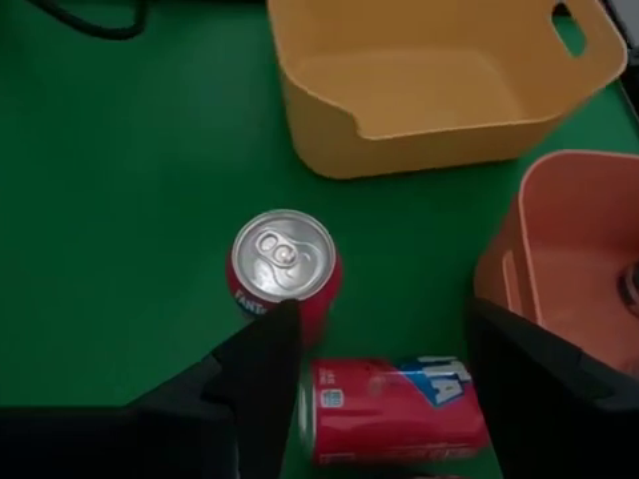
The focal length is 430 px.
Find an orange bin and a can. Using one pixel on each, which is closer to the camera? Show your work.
Orange bin: pixel (605, 205), depth ≈ 32.9 cm
Can: pixel (282, 264), depth ≈ 22.9 cm
Comparison: 22.9 < 32.9
Answer: can
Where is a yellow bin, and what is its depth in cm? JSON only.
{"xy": [433, 84], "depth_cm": 46.6}
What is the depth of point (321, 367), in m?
0.277
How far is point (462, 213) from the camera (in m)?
0.397
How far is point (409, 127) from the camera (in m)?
0.436
